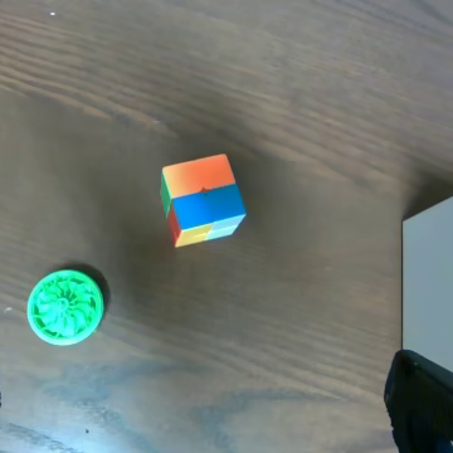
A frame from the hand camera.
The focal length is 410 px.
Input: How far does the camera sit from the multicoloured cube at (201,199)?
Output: 29.0 cm.
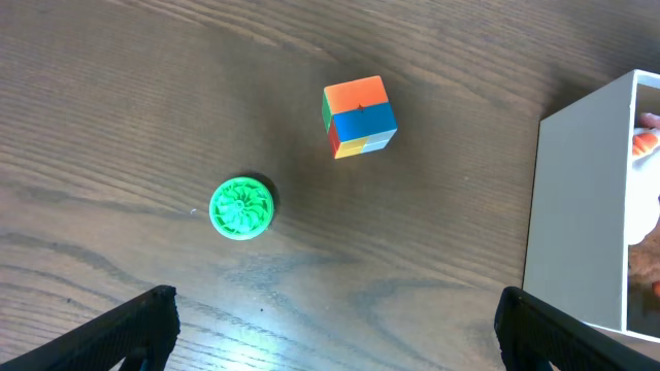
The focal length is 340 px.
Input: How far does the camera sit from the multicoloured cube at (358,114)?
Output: 27.0 cm.
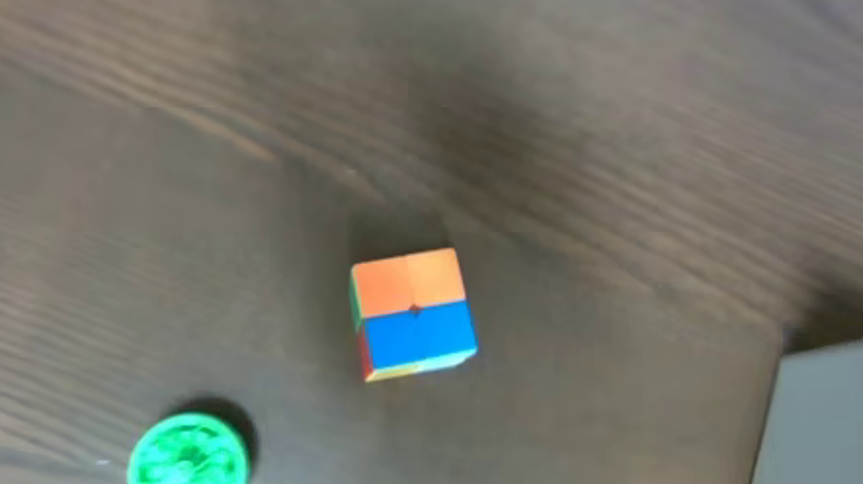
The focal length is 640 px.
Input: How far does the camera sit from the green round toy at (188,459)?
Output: 28.6 cm.
